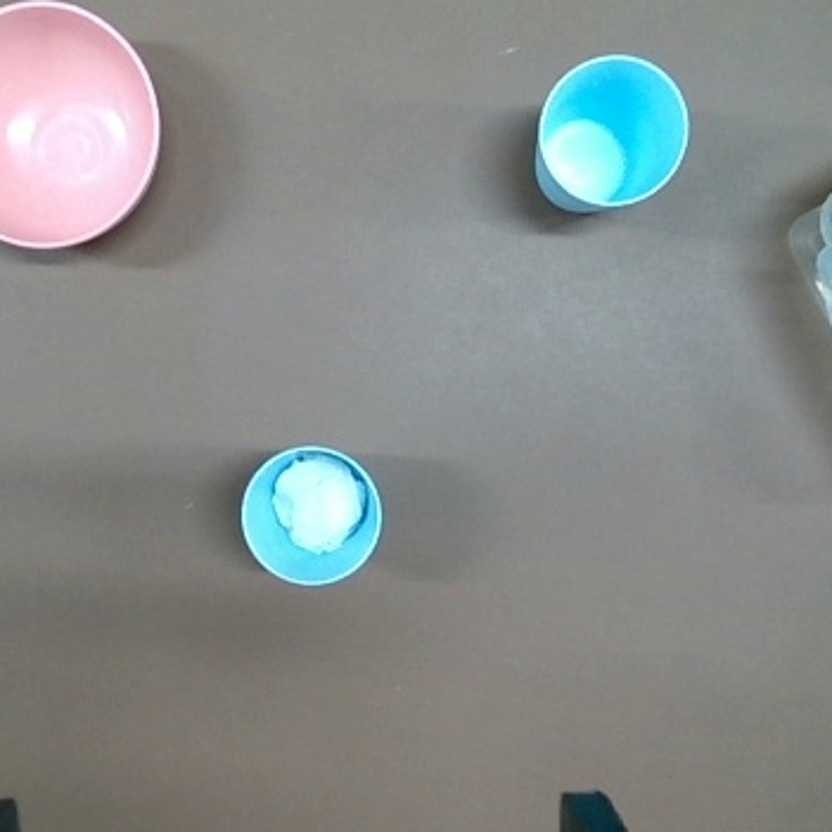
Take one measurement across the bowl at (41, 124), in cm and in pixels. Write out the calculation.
Real size ≈ 13.6 cm
Edges: (42, 1), (42, 247)
Apparent size = 247 - 1 = 246 px
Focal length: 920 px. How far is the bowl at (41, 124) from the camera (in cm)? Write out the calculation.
Depth = focal length · real size / apparent size = 920 · 13.6 / 246 = 50.9 cm
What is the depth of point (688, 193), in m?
0.550
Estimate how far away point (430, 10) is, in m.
0.544
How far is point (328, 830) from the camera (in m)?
0.605
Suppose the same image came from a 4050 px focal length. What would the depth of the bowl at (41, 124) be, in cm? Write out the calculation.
Depth = focal length · real size / apparent size = 4050 · 13.6 / 246 = 223.9 cm
